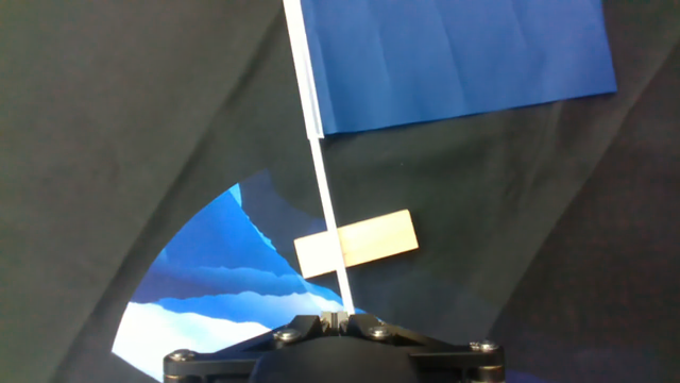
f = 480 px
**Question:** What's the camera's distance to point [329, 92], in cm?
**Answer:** 31 centimetres.

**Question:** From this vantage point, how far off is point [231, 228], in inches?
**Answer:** 12 inches.

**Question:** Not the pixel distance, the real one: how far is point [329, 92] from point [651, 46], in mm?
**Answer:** 214 millimetres.

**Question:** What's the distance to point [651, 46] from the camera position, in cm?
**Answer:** 32 centimetres.

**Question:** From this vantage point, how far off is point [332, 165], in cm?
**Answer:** 31 centimetres.

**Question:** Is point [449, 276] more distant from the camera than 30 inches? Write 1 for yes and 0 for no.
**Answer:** 0

